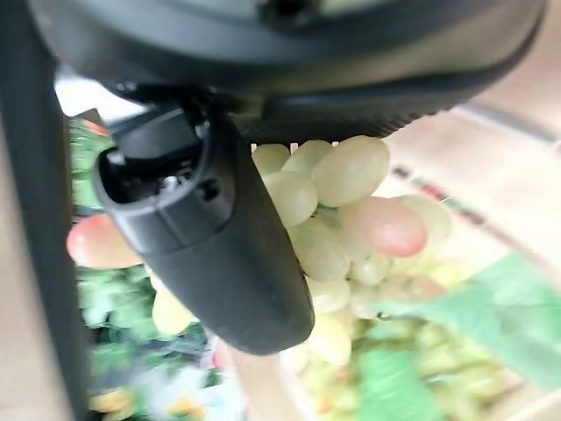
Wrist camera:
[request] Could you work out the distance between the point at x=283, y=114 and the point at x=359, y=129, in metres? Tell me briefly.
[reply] A string stretched from the point at x=283, y=114 to the point at x=359, y=129 would measure 0.041 metres.
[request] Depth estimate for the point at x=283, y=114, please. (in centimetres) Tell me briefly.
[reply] Relative to the camera, the point at x=283, y=114 sits at a depth of 6.0 centimetres.
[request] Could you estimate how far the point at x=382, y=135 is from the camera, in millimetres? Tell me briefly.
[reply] From where the picture was taken, the point at x=382, y=135 is about 99 millimetres away.
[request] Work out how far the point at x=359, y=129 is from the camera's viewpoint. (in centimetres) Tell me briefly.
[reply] Relative to the camera, the point at x=359, y=129 sits at a depth of 9.1 centimetres.
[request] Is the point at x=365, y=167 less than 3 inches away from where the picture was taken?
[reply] No
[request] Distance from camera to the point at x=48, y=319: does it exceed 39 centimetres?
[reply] No
